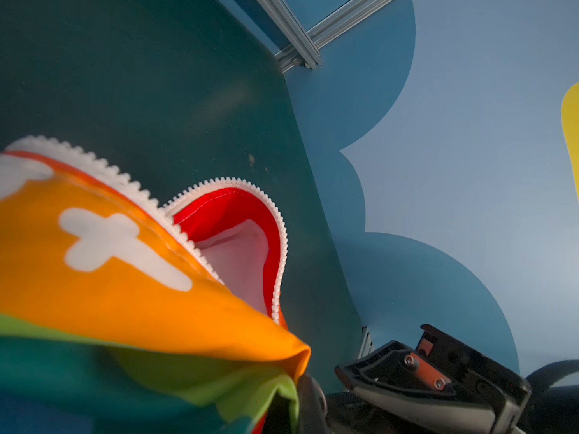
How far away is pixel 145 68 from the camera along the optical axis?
0.28m

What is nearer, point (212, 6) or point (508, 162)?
point (212, 6)

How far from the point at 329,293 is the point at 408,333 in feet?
0.97

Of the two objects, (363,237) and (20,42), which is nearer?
(20,42)

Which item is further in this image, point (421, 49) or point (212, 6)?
point (421, 49)

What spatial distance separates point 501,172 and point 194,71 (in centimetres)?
61.5

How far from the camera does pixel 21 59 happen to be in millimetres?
186

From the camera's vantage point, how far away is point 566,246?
526 millimetres

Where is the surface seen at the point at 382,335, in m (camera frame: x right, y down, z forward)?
(0.260, 0.312, 0.709)

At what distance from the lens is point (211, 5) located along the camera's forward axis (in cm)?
45.0

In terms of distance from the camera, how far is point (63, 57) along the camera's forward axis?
211mm

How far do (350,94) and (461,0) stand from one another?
25.8cm

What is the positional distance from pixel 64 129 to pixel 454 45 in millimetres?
690

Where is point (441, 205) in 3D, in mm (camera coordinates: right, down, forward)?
(355, -21, 614)

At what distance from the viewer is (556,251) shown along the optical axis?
533 millimetres

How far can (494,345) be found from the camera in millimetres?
597

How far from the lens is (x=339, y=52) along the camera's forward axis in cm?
67.2

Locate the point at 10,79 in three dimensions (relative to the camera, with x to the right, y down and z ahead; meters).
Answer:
(-0.179, -0.082, 0.177)

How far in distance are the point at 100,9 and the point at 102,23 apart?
0.01 metres

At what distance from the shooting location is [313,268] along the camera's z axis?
51.5 cm

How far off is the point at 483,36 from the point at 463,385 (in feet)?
2.15

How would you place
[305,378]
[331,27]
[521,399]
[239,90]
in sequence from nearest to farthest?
1. [305,378]
2. [521,399]
3. [239,90]
4. [331,27]

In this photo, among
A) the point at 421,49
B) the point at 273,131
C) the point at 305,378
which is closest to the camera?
the point at 305,378
